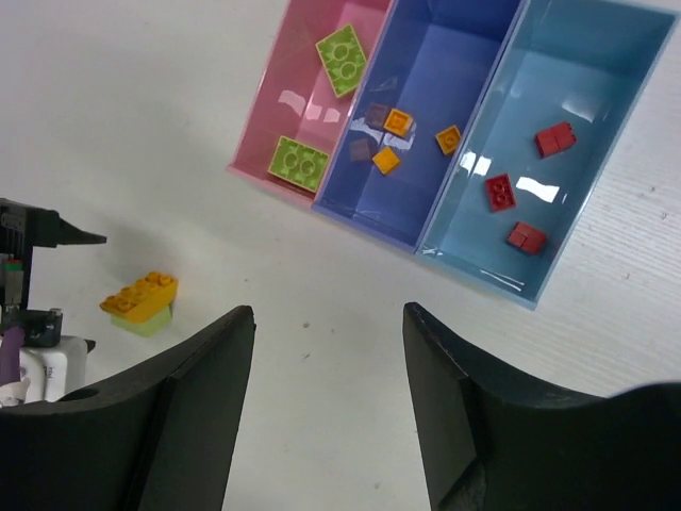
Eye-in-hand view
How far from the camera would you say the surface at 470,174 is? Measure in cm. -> 30.3 centimeters
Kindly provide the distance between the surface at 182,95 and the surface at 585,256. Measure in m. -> 0.374 meters
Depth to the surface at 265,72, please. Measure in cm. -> 28.9 centimeters
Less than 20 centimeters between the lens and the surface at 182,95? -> no
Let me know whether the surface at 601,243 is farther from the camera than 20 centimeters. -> yes
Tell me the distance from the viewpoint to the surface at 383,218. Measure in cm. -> 33.3 centimeters
